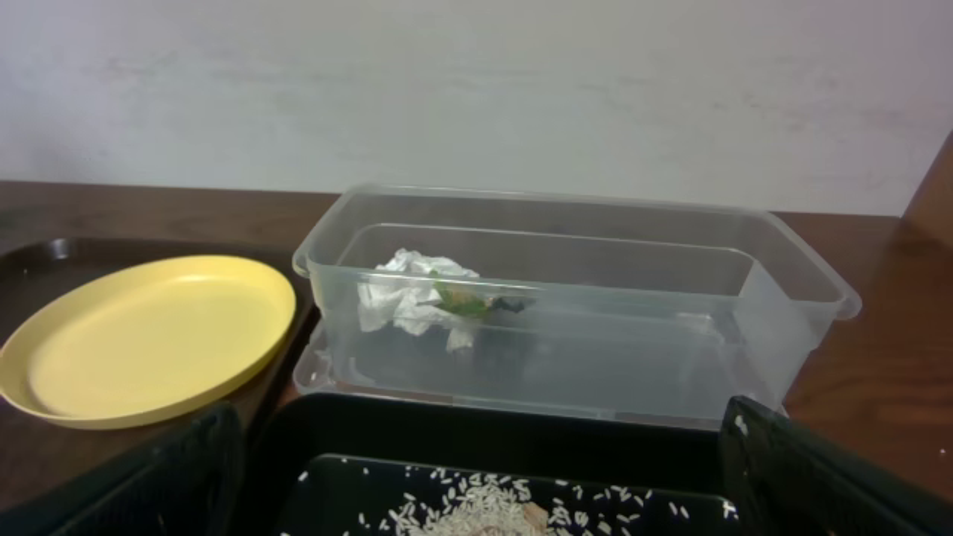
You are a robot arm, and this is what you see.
Operator: Should the hand be moved left or right to match up with the round yellow plate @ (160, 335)?
(A) left (B) right
Robot: A
Operator: Starting from the current fingertip position, how should the arm move in the gripper frame to reach the black tray @ (51, 453)?
(A) right 24.0cm, then up 13.9cm, then forward 13.0cm (B) left 24.0cm, then up 13.9cm, then forward 13.0cm (C) left 24.0cm, then down 13.9cm, then forward 13.0cm (D) right 24.0cm, then down 13.9cm, then forward 13.0cm
Robot: C
Operator: Tell me how far into the scene the round yellow plate sits, measured from the camera.
(A) 19.6cm (B) 36.1cm
Robot: B
